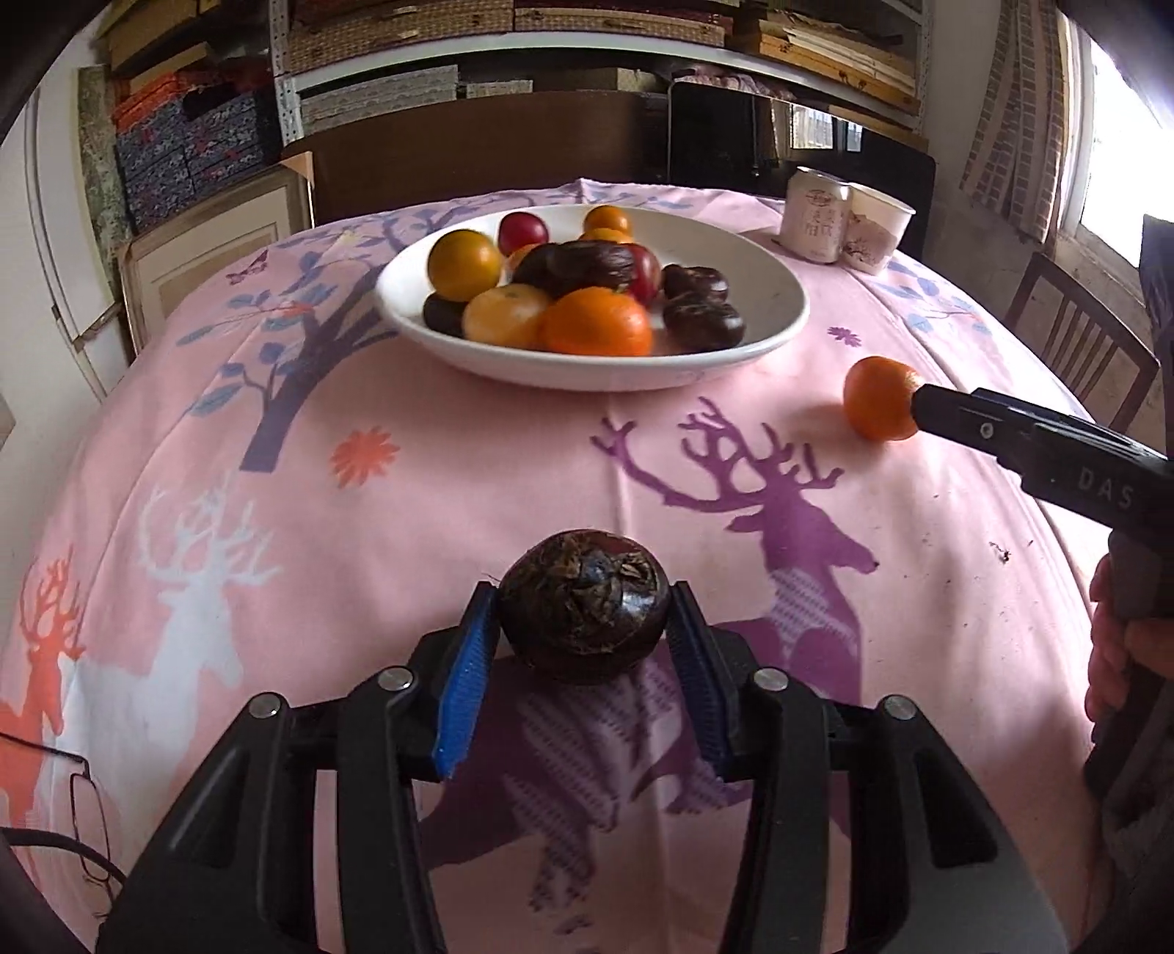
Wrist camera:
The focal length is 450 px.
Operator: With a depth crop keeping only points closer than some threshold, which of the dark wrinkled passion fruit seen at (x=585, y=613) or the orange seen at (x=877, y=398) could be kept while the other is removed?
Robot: the dark wrinkled passion fruit
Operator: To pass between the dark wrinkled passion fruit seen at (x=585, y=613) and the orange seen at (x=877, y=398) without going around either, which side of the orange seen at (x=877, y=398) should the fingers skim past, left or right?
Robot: left
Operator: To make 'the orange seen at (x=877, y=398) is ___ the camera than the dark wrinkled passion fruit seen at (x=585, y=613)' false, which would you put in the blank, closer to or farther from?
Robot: closer to
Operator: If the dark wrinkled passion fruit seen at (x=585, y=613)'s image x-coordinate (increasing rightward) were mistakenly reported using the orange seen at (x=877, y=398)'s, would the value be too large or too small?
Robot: too large
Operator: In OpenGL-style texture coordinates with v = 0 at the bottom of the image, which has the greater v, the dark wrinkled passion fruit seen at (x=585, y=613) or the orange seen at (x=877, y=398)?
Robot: the orange
